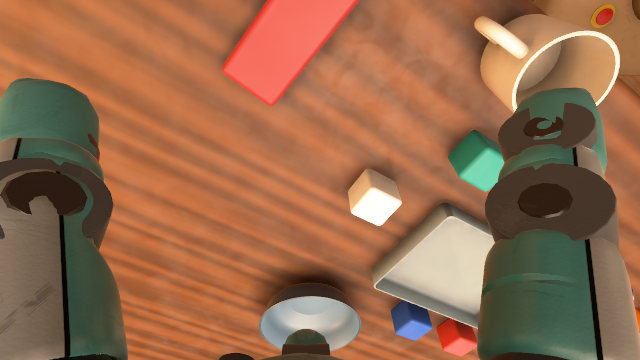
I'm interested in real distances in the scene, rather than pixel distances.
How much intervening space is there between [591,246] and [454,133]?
348 mm

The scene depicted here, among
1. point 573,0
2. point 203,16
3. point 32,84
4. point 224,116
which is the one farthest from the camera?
point 573,0

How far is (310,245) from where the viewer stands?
48.7 centimetres

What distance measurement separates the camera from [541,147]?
8.3cm

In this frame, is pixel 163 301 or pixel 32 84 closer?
pixel 32 84

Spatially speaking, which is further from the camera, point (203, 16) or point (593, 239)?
point (203, 16)

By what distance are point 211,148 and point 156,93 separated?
7.8 centimetres

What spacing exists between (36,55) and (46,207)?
0.36 m

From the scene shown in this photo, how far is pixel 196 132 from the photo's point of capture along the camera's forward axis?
38.1 centimetres

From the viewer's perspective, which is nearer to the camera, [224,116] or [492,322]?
[492,322]

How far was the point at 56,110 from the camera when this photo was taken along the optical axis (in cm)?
8.5

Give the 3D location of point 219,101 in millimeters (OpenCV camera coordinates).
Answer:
(-103, -80, 361)

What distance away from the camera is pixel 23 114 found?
0.08m

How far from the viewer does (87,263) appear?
6.3 centimetres

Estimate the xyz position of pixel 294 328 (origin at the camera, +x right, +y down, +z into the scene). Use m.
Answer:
(-0.041, 0.242, 0.572)

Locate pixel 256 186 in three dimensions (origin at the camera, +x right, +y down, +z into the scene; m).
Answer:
(-0.077, 0.008, 0.425)

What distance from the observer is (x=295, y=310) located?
1.849 ft

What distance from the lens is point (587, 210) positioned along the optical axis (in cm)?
6.6

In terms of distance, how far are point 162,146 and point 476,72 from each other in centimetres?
34.0

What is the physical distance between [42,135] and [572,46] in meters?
0.39

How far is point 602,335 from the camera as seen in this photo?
5.2 centimetres

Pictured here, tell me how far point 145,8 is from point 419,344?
656 millimetres

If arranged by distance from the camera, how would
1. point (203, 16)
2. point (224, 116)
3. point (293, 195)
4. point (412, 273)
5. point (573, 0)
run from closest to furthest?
1. point (203, 16)
2. point (224, 116)
3. point (293, 195)
4. point (412, 273)
5. point (573, 0)
